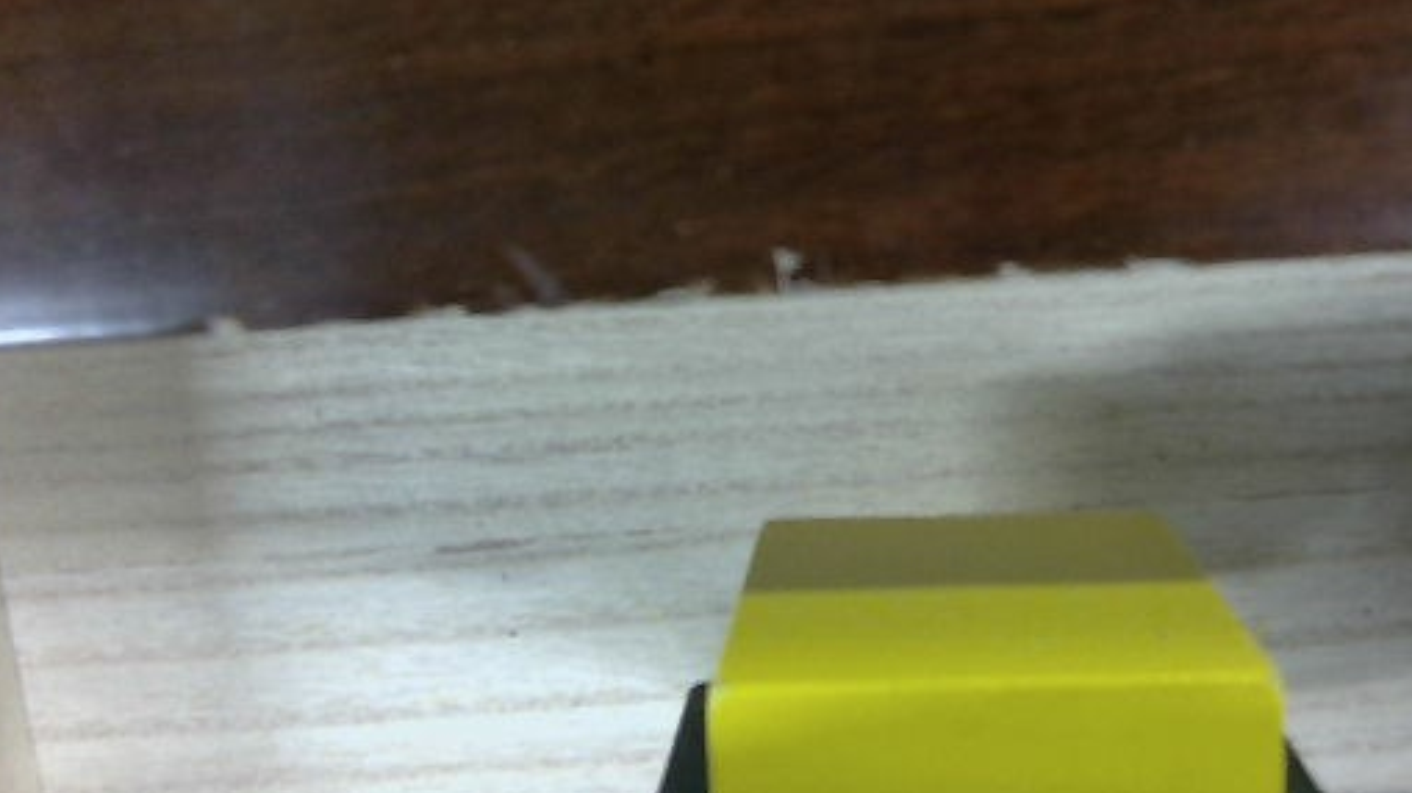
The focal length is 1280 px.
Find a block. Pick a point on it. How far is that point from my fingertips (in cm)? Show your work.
Where the fingertips would meet: at (964, 745), depth ≈ 16.0 cm
Block: at (997, 730), depth ≈ 11.4 cm
Ahead = object depth - fingertip depth = 11.4 - 16.0 = -4.6 cm
Right of the fingertips ≈ 0.0 cm
Down from the fingertips ≈ -1.8 cm
Straight-line distance = √(ahead² + right² + down²) = √((-4.6)² + 0.0² + (-1.8)²) = 4.9 cm
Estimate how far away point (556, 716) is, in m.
0.202
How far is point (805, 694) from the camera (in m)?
0.114
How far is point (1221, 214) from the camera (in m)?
0.101
